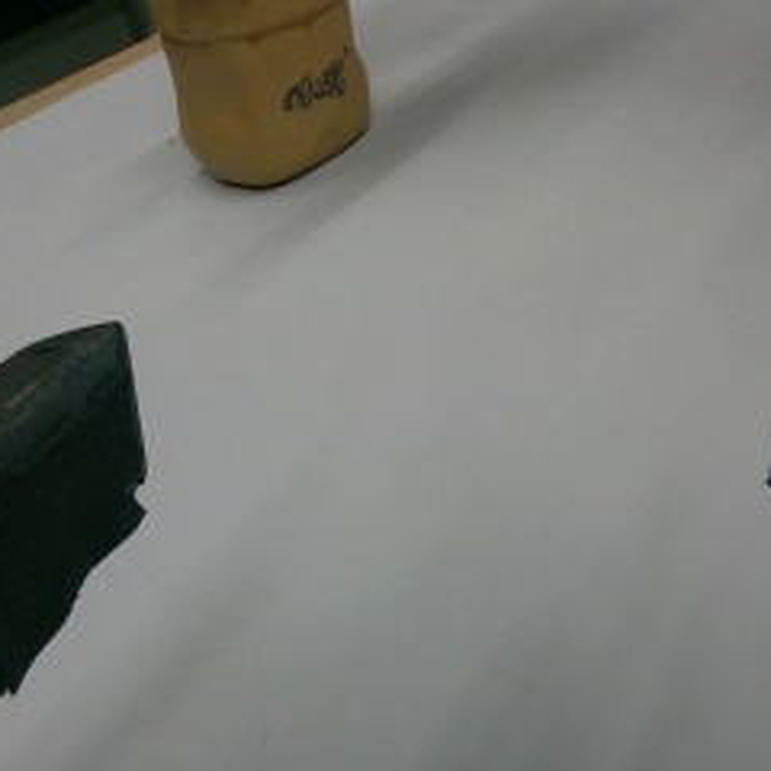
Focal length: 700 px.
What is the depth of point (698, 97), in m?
0.298
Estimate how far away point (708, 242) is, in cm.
22.7
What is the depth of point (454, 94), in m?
0.335
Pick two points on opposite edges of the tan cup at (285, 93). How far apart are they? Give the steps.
Real size ≈ 7.9 cm
Endpoints: (178, 93), (367, 93)
Apparent size = 367 - 178 = 189 px
